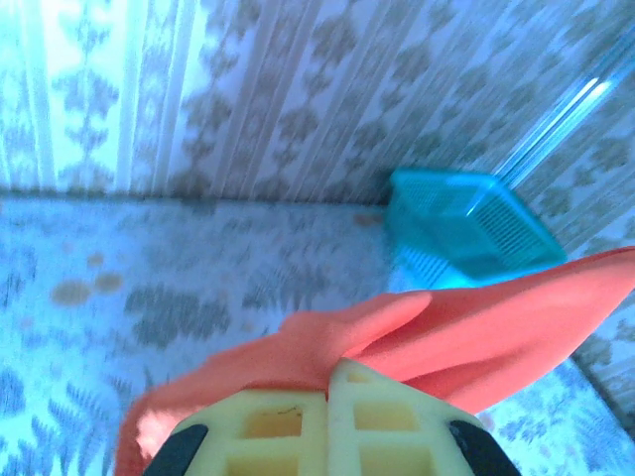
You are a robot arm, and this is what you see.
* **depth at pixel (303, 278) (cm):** 61.0
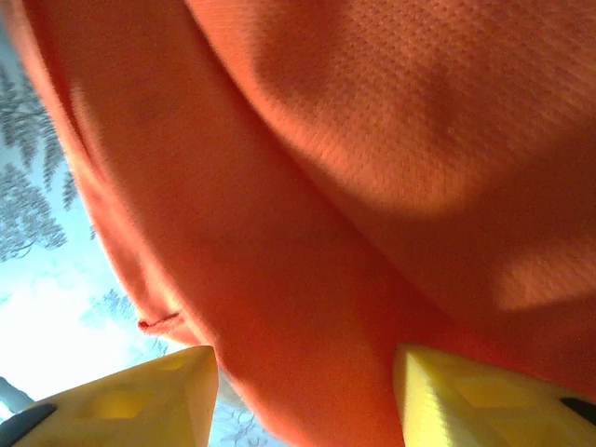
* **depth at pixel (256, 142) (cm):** 9.5
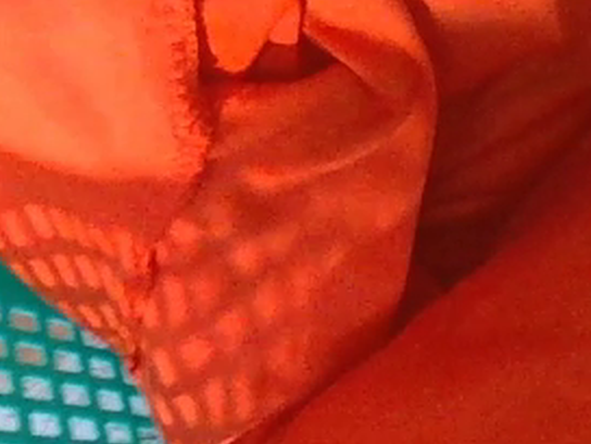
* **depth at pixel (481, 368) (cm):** 17.8
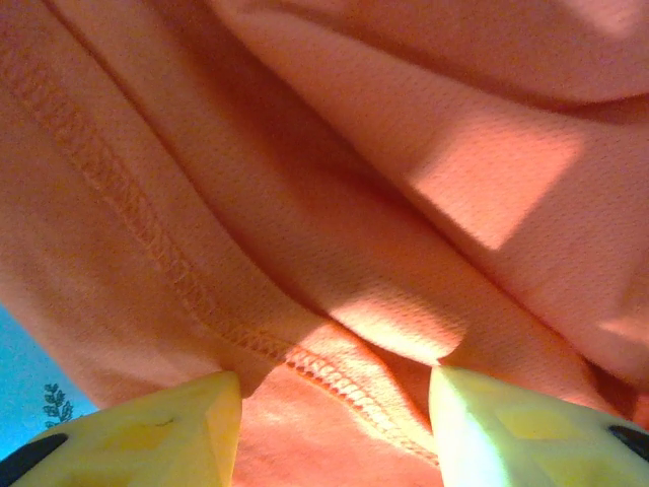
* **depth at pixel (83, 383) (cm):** 9.6
